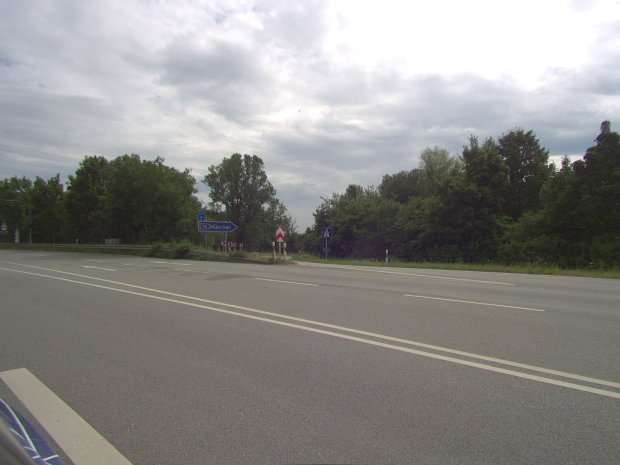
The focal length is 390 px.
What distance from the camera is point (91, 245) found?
134 ft

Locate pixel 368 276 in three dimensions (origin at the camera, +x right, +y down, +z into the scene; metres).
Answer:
(2.12, 1.52, 13.80)

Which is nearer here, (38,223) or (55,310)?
(55,310)

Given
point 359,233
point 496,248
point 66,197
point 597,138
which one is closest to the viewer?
point 597,138

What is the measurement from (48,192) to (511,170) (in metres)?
51.4

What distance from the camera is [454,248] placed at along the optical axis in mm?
27687

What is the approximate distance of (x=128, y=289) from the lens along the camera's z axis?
437 inches

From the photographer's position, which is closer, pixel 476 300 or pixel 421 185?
pixel 476 300

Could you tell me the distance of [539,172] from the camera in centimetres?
3177

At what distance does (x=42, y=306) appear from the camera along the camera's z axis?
8.44 meters

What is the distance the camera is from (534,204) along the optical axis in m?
34.3

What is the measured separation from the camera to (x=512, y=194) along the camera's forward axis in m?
33.0

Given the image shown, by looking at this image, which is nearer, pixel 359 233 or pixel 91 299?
pixel 91 299

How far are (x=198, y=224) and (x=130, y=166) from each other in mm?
7313

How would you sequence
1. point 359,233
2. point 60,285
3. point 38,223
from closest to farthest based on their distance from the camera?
point 60,285
point 359,233
point 38,223

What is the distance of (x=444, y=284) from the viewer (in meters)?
11.2

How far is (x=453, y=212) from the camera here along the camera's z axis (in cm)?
2888

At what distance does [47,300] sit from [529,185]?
111 ft

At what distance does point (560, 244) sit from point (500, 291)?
16.5m

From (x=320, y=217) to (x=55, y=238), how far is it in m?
33.1

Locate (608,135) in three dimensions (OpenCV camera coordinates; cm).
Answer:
(1726, -542, 2159)

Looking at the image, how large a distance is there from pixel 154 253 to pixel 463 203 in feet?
75.5

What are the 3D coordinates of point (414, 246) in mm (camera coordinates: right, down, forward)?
(8660, 1130, 31750)
